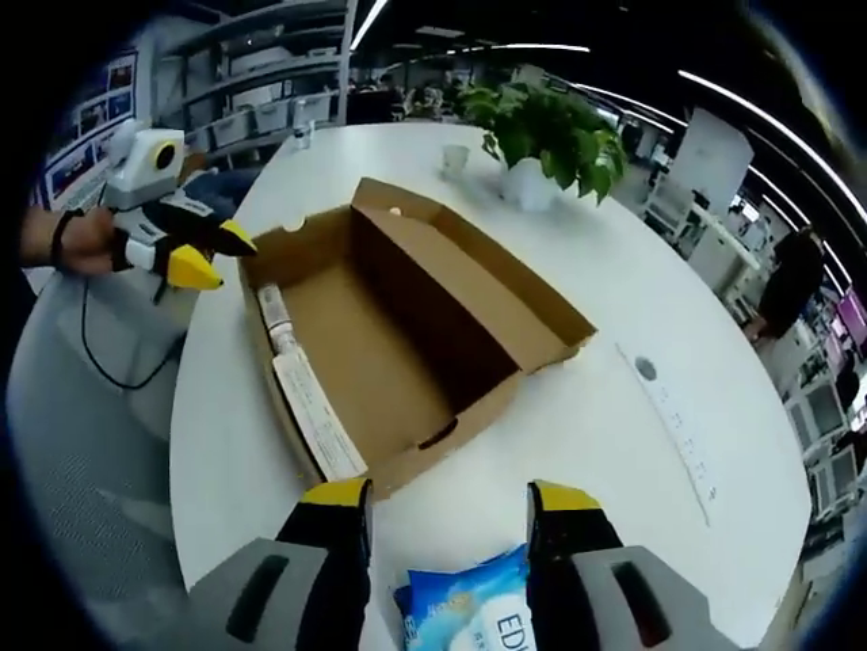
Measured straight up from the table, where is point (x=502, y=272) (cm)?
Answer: 2.7 centimeters
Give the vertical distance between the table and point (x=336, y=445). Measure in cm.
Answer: 6.7 centimeters
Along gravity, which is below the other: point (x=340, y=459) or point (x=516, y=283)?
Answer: Point (x=516, y=283)
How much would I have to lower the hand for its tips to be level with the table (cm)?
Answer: 11.3 centimeters
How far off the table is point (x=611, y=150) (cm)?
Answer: 20.9 centimeters
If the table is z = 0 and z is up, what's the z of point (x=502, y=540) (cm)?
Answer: 0.0 centimeters
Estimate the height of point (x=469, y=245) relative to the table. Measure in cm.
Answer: 2.9 centimeters
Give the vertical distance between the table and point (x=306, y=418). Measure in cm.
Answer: 6.6 centimeters
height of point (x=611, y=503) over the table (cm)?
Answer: 0.0 centimeters
